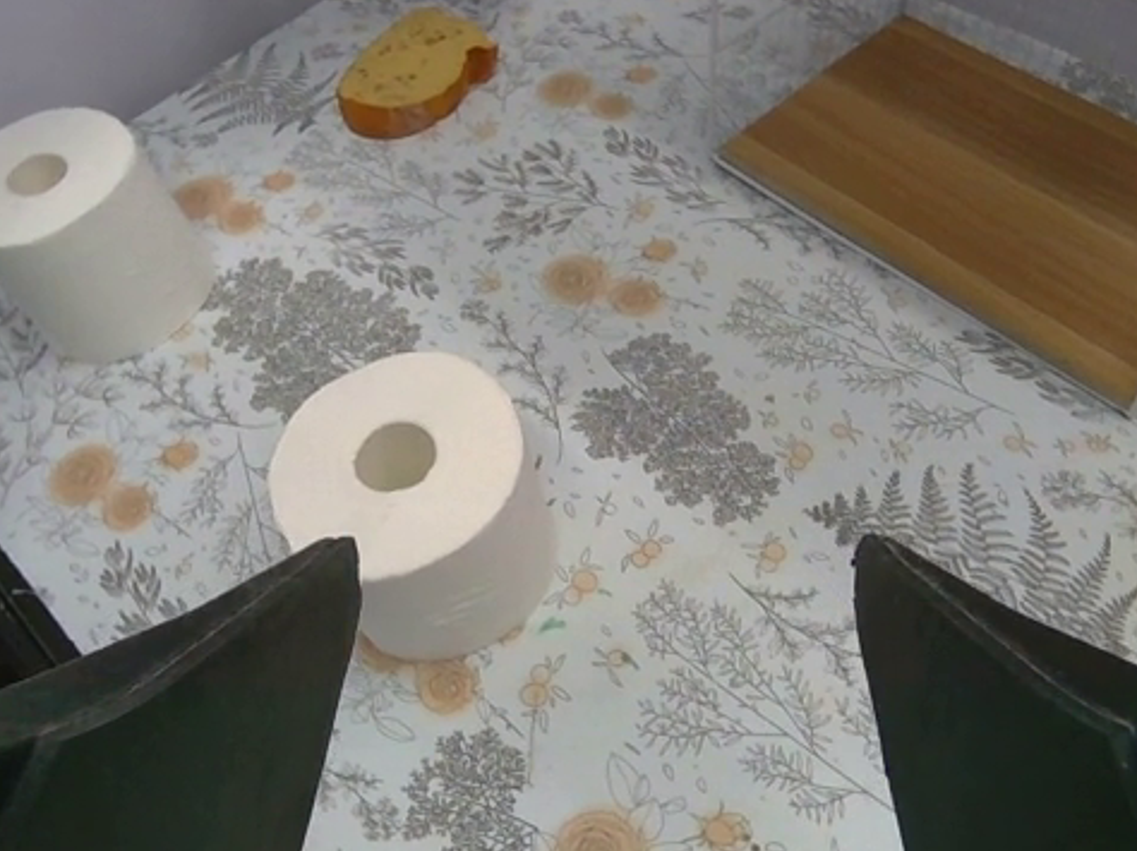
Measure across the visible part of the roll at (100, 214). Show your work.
Real size: about 11.0 cm
Endpoints: (9, 298), (153, 167)
Apparent size = sqrt((153 - 9)^2 + (298 - 167)^2) = 195 px
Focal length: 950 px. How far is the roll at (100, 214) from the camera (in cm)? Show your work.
Distance = focal length * real size / apparent size = 950 * 11.0 / 195 = 53.6 cm
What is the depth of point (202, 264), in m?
0.588
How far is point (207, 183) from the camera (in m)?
0.653
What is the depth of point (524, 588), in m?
0.437
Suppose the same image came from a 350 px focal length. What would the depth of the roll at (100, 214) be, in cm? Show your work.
Distance = focal length * real size / apparent size = 350 * 11.0 / 195 = 19.7 cm
